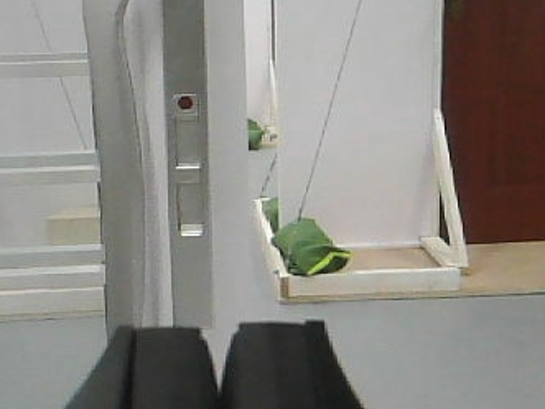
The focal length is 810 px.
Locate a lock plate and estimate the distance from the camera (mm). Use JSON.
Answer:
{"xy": [186, 142], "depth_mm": 503}

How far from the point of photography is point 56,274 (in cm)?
51.8

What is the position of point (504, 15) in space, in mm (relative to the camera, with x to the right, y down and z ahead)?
(783, -640, 2810)

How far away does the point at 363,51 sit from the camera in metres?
2.80

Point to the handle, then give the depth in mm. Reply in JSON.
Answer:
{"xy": [109, 38], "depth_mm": 435}

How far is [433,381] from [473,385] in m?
0.10

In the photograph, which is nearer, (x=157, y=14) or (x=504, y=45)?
(x=157, y=14)

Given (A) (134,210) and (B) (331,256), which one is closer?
(A) (134,210)

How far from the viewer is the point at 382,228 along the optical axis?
9.814 feet

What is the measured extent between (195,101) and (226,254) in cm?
10.0

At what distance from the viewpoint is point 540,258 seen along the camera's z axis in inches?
117.57

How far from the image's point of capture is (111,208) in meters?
0.46

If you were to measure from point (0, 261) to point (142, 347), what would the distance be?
464mm

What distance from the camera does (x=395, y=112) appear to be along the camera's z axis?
2.87 m

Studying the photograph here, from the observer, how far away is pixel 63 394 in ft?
1.70

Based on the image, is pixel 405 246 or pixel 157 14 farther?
pixel 405 246

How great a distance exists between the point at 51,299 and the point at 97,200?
7.8 centimetres

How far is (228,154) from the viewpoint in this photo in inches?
19.97

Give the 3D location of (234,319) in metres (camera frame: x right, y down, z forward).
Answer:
(-0.024, 0.074, 0.529)
